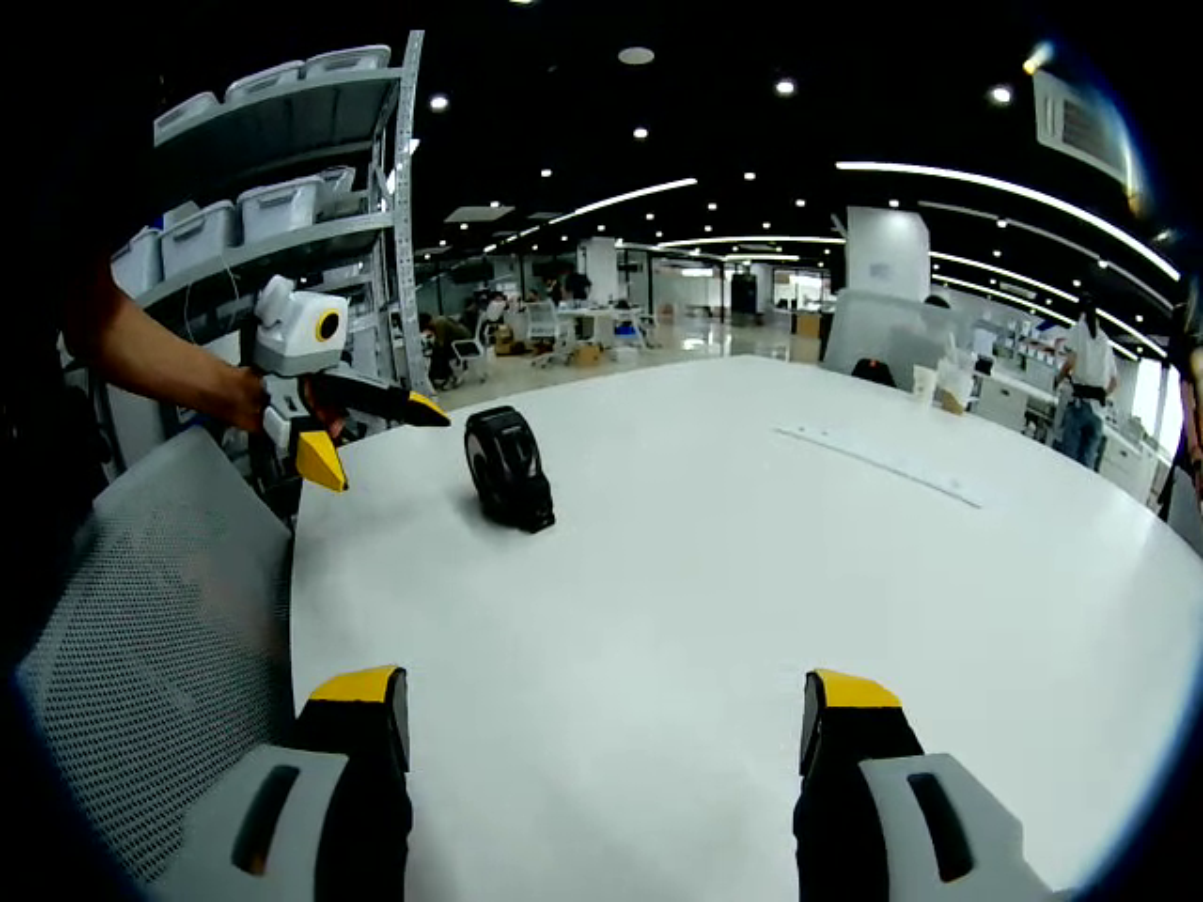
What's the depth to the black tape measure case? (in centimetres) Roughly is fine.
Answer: 30 cm
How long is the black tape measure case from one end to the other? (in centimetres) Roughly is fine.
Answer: 10 cm
